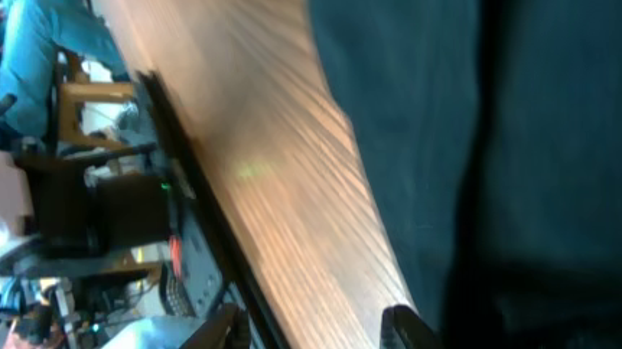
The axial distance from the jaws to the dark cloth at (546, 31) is 0.10 m.
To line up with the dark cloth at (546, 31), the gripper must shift right.
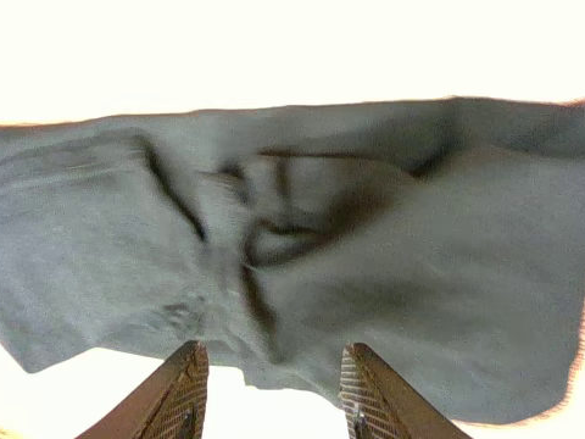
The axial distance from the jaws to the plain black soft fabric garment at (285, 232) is 0.14 m.
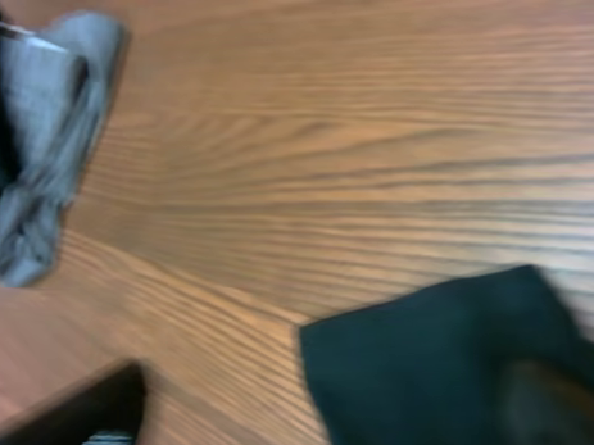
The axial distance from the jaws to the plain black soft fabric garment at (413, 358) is 0.08 m.
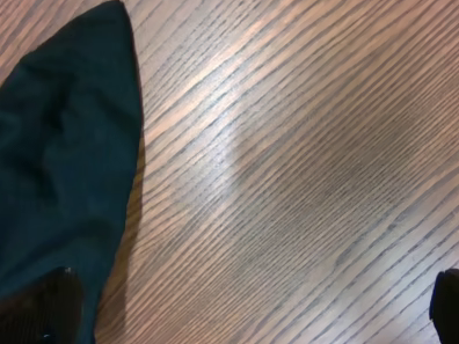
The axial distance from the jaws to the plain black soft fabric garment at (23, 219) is 0.15 m.
